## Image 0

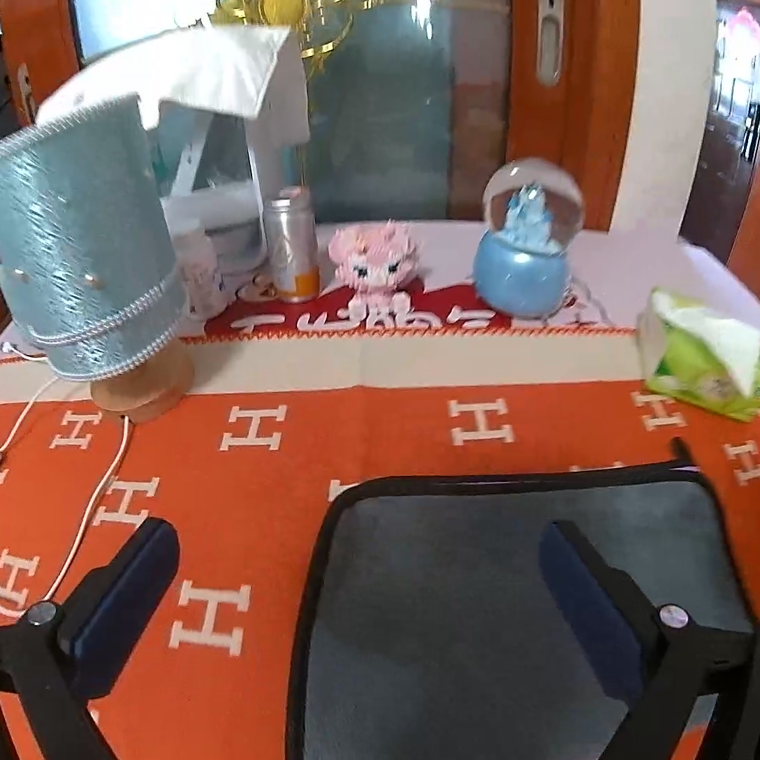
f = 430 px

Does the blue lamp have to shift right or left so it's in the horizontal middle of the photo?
right

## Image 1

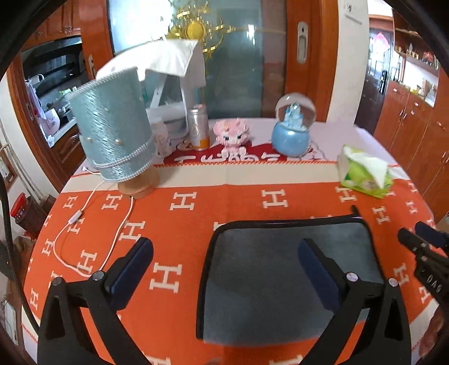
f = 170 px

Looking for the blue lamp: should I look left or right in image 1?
left

